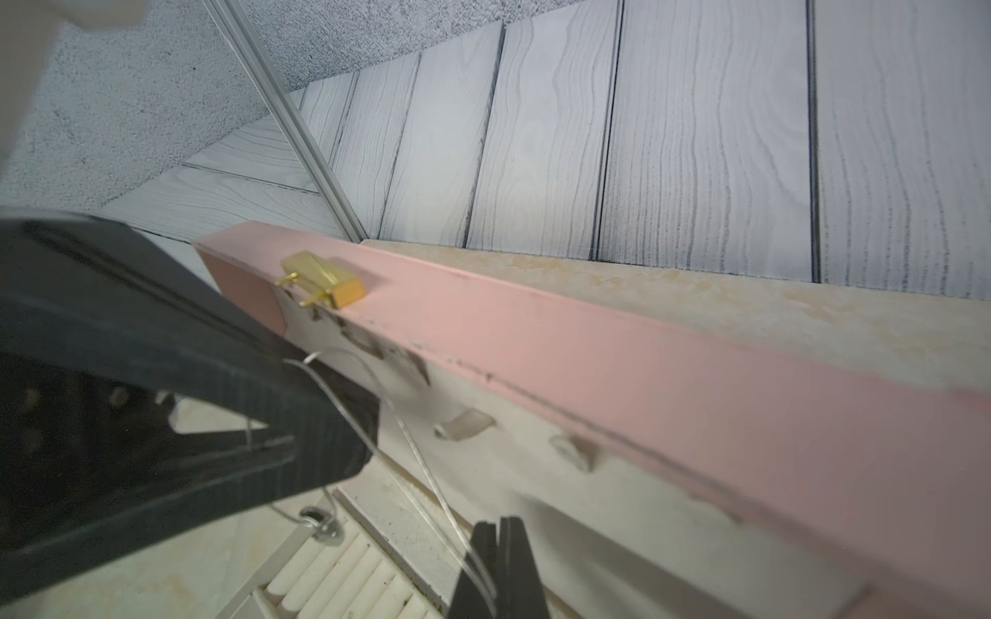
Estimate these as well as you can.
<question>What's the remaining forward stroke to the polished gold metal clasp? (Unit: inches)</question>
<answer>about 0.6 in</answer>
<question>With respect to the gripper, is the polished gold metal clasp located on the left or on the right?</question>
<answer>left</answer>
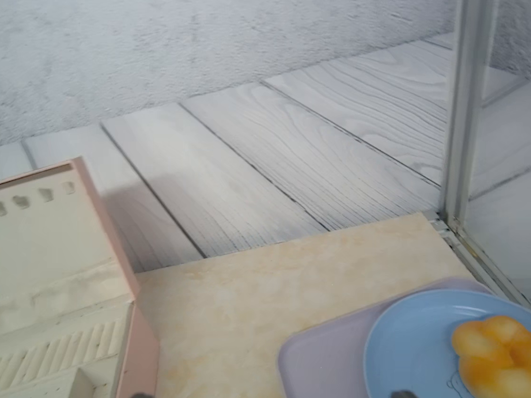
<question>What's the remaining forward stroke to the box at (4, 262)? (Unit: inches)</question>
<answer>about 9.4 in</answer>
<question>With respect to the gripper, is the box located on the left or on the right?</question>
<answer>left</answer>
